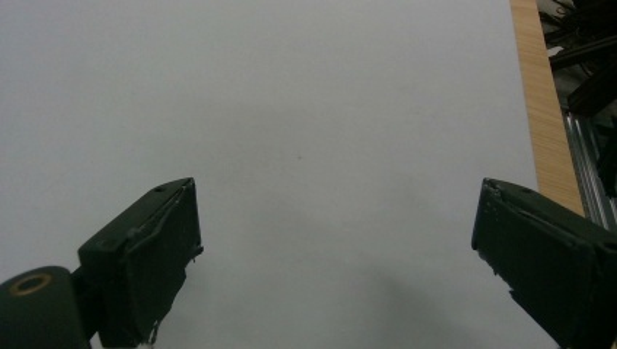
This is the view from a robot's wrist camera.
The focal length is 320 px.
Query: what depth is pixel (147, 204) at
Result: Roughly 0.076 m
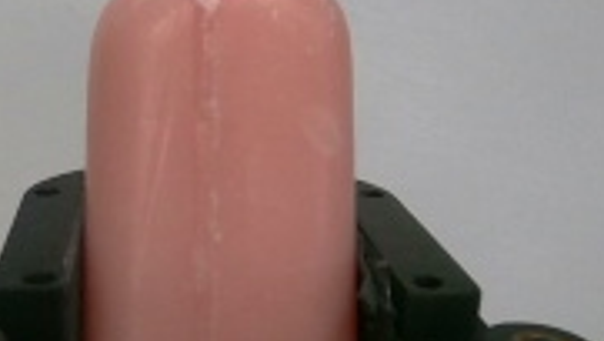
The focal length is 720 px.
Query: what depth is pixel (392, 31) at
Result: Roughly 0.245 m
